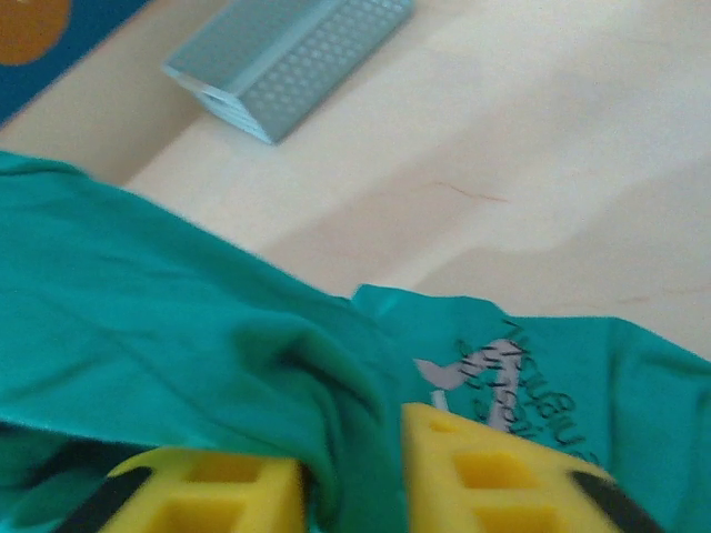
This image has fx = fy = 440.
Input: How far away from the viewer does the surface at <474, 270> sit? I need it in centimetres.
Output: I'd say 34.0 cm.
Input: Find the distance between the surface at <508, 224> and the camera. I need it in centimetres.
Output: Roughly 35.0 cm.
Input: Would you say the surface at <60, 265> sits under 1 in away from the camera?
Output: no
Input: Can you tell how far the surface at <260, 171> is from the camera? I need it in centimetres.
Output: About 51.2 cm.
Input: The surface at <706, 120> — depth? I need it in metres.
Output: That's 0.333 m.
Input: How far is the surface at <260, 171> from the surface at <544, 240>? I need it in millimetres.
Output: Estimated: 326 mm.
